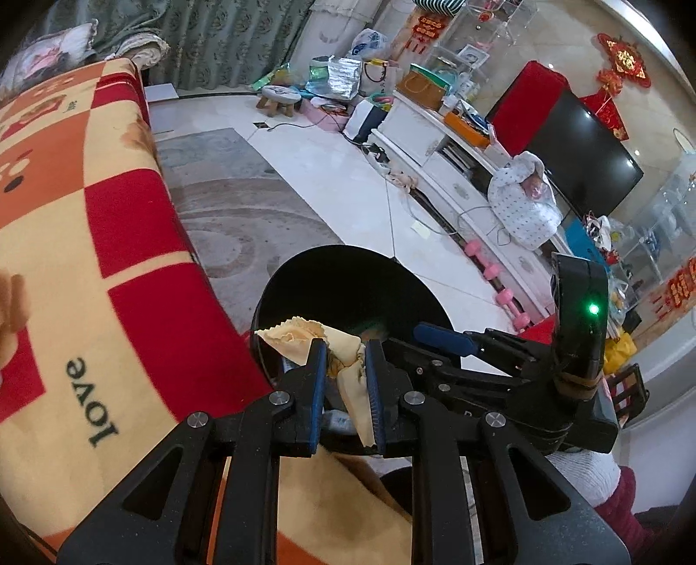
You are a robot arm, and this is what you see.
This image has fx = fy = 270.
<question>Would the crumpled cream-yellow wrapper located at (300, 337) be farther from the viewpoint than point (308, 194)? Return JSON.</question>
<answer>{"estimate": false}</answer>
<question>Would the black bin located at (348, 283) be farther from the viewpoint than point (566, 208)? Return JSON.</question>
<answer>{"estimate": false}</answer>
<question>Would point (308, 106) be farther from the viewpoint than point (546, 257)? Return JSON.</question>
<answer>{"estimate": true}</answer>
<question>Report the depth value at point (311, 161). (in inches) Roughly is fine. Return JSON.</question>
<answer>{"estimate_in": 50}</answer>
